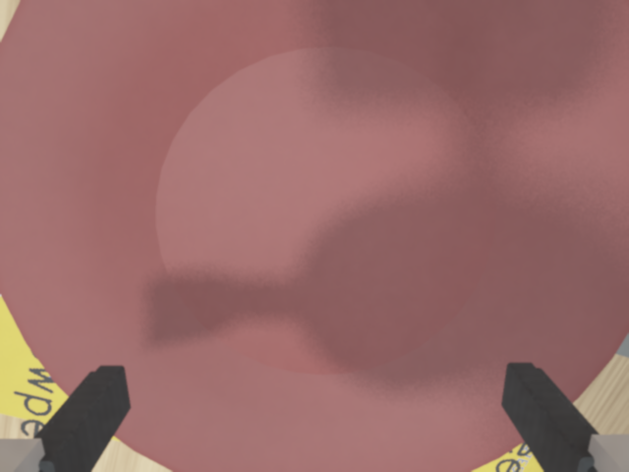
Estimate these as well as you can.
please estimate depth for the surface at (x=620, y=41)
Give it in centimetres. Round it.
Somewhere near 10 cm.

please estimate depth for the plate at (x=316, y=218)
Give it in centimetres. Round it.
Somewhere near 13 cm.

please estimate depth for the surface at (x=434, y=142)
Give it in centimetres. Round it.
Somewhere near 13 cm.

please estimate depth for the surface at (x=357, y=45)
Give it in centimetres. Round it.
Somewhere near 12 cm.

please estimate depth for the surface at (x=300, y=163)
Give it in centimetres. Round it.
Somewhere near 13 cm.

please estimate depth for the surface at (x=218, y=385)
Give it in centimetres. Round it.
Somewhere near 15 cm.

